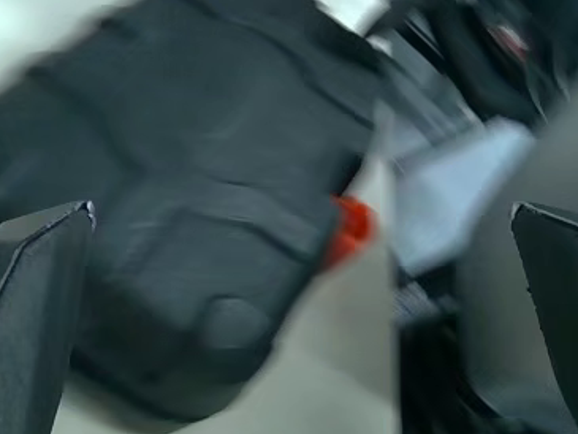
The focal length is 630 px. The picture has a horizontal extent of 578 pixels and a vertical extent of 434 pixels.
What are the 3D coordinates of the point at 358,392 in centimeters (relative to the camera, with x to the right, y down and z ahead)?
(3.2, 8.1, 29.3)

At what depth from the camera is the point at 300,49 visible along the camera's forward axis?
1.028 ft

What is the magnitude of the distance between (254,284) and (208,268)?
18 millimetres

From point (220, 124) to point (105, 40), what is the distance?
59 millimetres

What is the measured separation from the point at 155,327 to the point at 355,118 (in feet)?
0.511

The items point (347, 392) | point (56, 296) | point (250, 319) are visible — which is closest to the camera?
point (56, 296)

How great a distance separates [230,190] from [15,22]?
153mm

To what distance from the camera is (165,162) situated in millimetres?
229

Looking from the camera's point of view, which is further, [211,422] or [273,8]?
[273,8]

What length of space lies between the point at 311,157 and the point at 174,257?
0.089 m

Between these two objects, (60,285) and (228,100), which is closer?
(60,285)

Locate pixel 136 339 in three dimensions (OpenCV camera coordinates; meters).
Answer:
(-0.049, 0.040, 0.201)

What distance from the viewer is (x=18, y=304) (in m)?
0.071

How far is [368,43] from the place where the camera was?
34.9 cm

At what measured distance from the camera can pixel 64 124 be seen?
0.712ft

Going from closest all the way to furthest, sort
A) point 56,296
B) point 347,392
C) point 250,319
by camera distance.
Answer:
point 56,296
point 250,319
point 347,392

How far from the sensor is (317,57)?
0.318m

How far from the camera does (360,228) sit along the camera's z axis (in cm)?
28.0

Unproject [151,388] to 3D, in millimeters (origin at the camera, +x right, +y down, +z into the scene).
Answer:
(-47, 58, 210)

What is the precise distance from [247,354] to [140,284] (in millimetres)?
43

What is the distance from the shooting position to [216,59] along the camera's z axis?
277 mm

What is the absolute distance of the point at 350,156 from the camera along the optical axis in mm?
289
